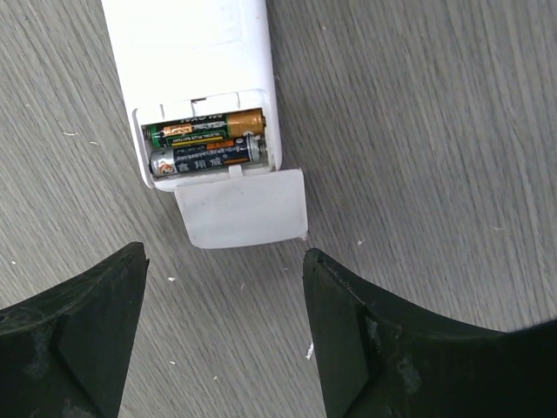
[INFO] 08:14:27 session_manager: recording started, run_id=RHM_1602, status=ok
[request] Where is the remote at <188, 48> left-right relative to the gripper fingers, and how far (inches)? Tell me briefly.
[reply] 0.4in left to line up with the remote at <188, 48>.
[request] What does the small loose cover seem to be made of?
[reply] White plastic
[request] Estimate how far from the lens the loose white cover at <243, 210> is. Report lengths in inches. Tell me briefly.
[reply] The depth is 5.9in.
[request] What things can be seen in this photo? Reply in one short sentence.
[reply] A white device with an open compartment, two batteries, a loose white cover and two black gripper fingers are on view over a grey wood-look surface.
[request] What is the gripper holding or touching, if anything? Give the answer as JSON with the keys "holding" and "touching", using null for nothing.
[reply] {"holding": null, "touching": null}
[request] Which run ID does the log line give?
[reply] The run ID in the log line is RHM_1602.
